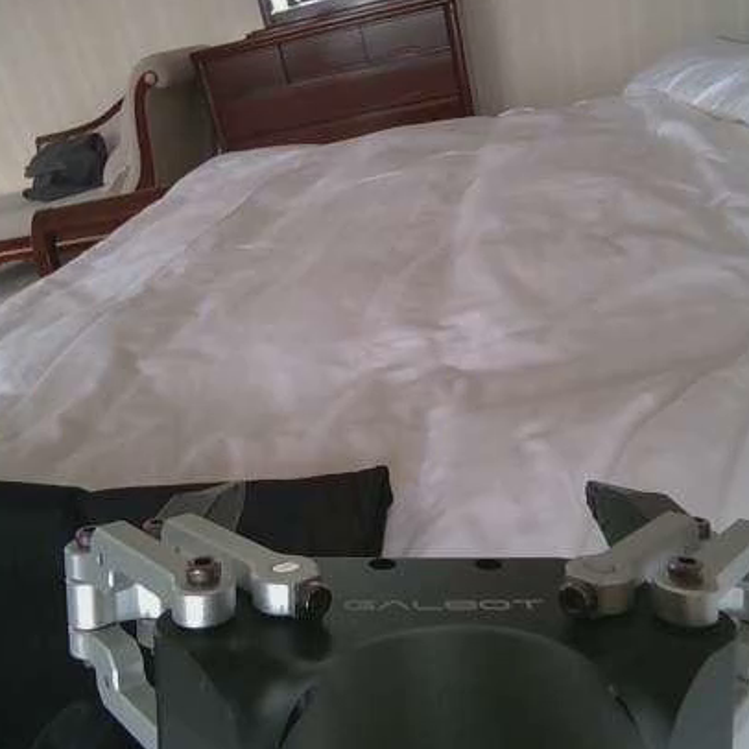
> How far does the black fabric located at (x=65, y=168) extend at its longest?
(1) 0.7 feet
(2) 1.3 feet
2
> Distance of the black fabric located at (x=65, y=168) from the lens?
(1) 6.0 feet
(2) 11.0 feet
2
> would the black fabric located at (x=65, y=168) be more than 0.5 feet across
(1) No
(2) Yes
2
